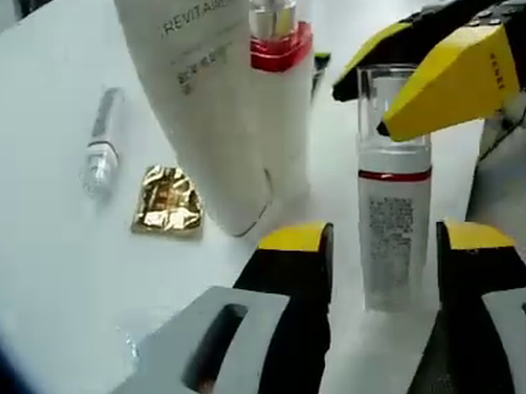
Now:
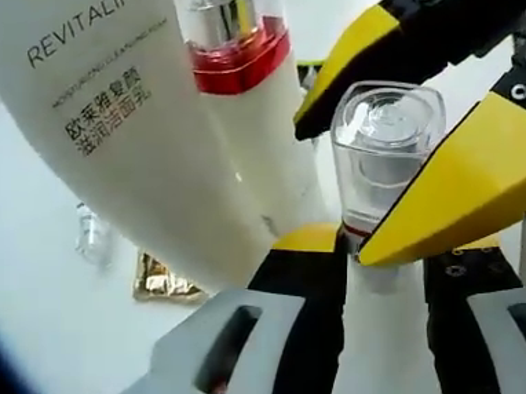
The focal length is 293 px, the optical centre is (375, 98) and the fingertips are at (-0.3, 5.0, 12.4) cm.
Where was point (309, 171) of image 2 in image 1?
[301, 140]
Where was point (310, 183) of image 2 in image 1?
[299, 150]
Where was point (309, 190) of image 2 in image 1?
[297, 155]
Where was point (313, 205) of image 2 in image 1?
[298, 169]
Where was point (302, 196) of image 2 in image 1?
[292, 158]
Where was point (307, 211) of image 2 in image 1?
[294, 173]
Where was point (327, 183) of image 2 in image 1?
[313, 151]
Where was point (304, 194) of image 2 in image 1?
[294, 157]
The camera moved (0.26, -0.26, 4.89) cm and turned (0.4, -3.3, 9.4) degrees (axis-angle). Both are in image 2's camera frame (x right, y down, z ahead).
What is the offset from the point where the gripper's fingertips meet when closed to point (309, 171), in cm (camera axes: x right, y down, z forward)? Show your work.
Same point in image 1: (301, 140)
Lens distortion: too large to triangulate
Estimated depth ≈ 13.6 cm
Right of the camera ≈ -3.2 cm
Down from the camera ≈ 3.5 cm
From the fingertips = (right, down, depth) − fingertips = (-3.2, 3.5, 13.6) − (-0.3, 5.0, 12.4) = (-2.9, -1.5, 1.2) cm
Between the fingers? maybe
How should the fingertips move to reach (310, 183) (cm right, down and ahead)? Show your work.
Same point in image 1: (299, 150)
Lens distortion: too large to triangulate
Estimated depth ≈ 14.0 cm
Right of the camera ≈ -3.2 cm
Down from the camera ≈ 4.3 cm
From the fingertips = (right, down, depth) − fingertips = (-3.2, 4.3, 14.0) − (-0.3, 5.0, 12.4) = (-2.9, -0.7, 1.6) cm
Between the fingers? no
